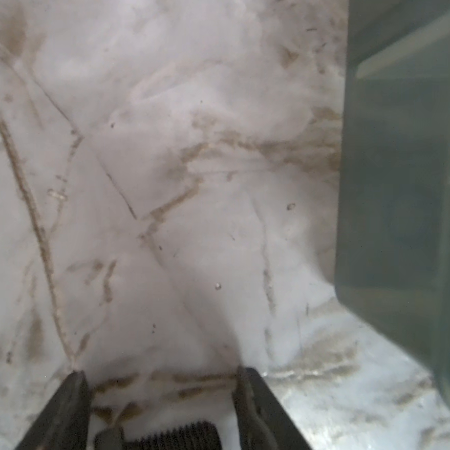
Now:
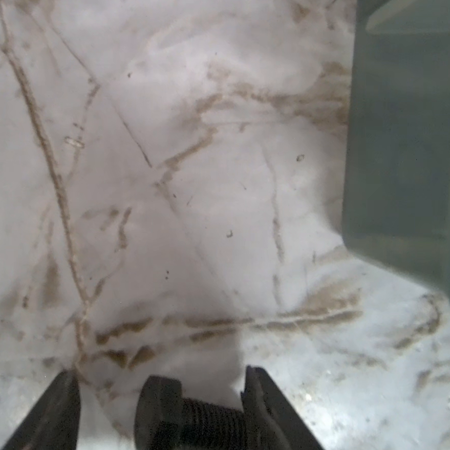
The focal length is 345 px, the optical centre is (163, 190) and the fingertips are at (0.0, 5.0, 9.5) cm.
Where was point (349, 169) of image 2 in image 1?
[342, 218]
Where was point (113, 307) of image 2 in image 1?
[98, 362]
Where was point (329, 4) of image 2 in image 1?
[318, 48]
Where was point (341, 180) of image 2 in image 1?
[334, 229]
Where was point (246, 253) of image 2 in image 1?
[236, 306]
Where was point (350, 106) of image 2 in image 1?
[342, 152]
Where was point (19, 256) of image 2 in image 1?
[2, 310]
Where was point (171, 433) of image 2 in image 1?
out of view
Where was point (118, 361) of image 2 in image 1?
[104, 418]
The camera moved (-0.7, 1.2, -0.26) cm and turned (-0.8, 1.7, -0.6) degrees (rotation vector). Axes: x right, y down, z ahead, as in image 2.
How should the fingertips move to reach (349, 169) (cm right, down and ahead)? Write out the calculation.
Match in image 1: (342, 218)
Lens distortion: small
Corrected for the turn = (342, 218) rotated by (0.8, -1.7, 0.6) degrees = (329, 215)
Parallax in y = 215 − 169 = 46 px
Pixels from centre = 215 − 190 = 25 px
Depth = (focal length × move down − pixels from centre × move ahead) / parallax = (345 × 1.2 − 25 × (-0.26)) / 46 = (414 − (-6.5)) / 46 = 420.5 / 46 = 9.1 cm
Right of the camera = (x − centre x) × depth / focal length = (349 − 163) × 9.1 / 345 = 4.9 cm
Down from the camera = (y − centre y) × depth / focal length = (169 − 190) × 9.1 / 345 = -0.6 cm
Offset = (right, down, depth) − fingertips = (4.9, -0.6, 9.1) − (0.0, 5.0, 9.5) = (4.9, -5.6, -0.4) cm
Between the fingers? no
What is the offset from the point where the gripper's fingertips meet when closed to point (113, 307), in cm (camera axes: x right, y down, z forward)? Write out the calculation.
Match in image 1: (98, 362)
Lens distortion: small
Corrected for the turn = (98, 362) rotated by (0.8, -1.7, 0.6) degrees = (86, 356)
Parallax in y = 356 − 307 = 49 px
Pixels from centre = 356 − 190 = 166 px
Depth = (focal length × move down − pixels from centre × move ahead) / parallax = (345 × 1.2 − 166 × (-0.26)) / 49 = (414 − (-43.16)) / 49 = 457.16 / 49 = 9.3 cm
Right of the camera ≈ -1.3 cm
Down from the camera ≈ 2.9 cm
Offset = (right, down, depth) − fingertips = (-1.3, 2.9, 9.3) − (0.0, 5.0, 9.5) = (-1.3, -2.1, -0.2) cm
Between the fingers? no
